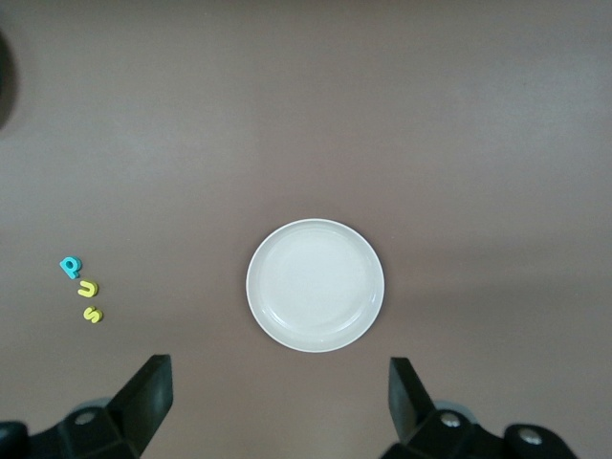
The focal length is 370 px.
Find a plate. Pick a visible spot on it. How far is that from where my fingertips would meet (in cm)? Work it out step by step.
Where the fingertips would meet: pixel (284, 365), depth ~ 16.4 cm
Plate: pixel (316, 279), depth ~ 54.8 cm
Forward = object depth - fingertip depth = 54.8 - 16.4 = 38.4 cm
Right of the fingertips ~ 2.2 cm
Down from the fingertips ~ 1.2 cm
Distance = sqrt(forward**2 + right**2 + down**2) = sqrt(38.4**2 + 2.2**2 + 1.2**2) = 38.5 cm
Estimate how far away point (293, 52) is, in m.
0.508
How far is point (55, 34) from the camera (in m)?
0.516
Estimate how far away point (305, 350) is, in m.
0.548
